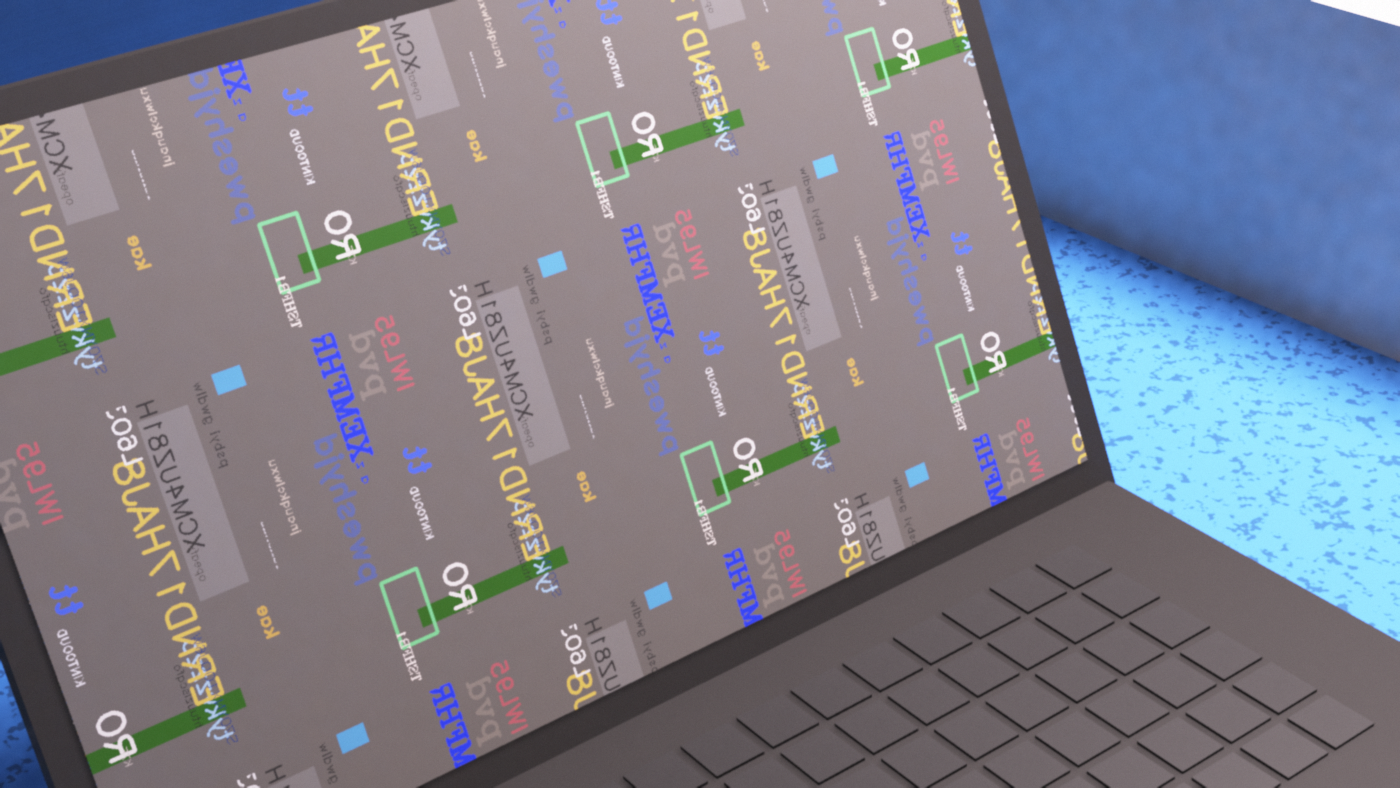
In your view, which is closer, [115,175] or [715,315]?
[115,175]

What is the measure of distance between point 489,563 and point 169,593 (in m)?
0.086

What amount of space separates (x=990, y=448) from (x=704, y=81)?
146 mm

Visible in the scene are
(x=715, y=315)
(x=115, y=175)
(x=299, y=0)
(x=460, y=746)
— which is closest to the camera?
(x=115, y=175)

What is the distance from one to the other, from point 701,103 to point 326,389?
0.458ft

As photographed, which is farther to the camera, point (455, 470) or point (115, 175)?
point (455, 470)

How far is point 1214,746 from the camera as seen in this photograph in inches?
22.33

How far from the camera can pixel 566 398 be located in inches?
22.80

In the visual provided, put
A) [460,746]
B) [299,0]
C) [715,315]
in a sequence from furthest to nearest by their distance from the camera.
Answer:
[299,0]
[715,315]
[460,746]

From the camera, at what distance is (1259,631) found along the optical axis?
61.1 cm

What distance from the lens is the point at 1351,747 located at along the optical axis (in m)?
0.566

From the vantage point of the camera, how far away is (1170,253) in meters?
0.832

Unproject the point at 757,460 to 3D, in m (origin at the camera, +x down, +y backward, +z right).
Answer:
(0.019, -0.611, 0.016)

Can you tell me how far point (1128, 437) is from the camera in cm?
72.7

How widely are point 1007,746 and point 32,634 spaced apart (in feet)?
0.825

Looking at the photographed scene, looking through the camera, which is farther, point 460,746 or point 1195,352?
point 1195,352

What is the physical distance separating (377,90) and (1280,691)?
0.292 meters

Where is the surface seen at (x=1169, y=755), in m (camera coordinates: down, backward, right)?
(0.095, -0.565, 0.124)

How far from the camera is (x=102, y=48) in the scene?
0.711 meters

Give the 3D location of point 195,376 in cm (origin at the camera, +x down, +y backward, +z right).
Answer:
(-0.4, -52.5, -12.4)

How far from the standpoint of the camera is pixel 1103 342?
0.785 metres

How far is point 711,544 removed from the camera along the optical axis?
1.975 ft

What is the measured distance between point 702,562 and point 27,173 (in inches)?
8.29
